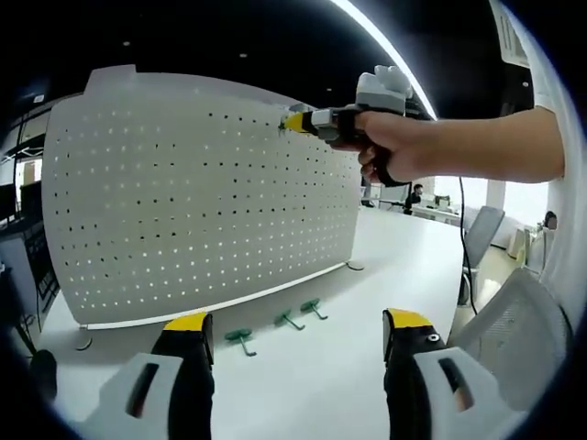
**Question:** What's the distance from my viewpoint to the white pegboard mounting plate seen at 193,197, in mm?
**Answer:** ~259 mm.

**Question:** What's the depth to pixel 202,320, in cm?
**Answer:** ~9 cm.

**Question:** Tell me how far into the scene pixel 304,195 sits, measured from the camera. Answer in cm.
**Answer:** ~40 cm.

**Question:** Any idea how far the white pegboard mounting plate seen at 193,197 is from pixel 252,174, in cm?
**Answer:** ~11 cm.

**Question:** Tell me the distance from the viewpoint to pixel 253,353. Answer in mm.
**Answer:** ~228 mm.

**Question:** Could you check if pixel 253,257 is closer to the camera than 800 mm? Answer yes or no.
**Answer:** Yes.

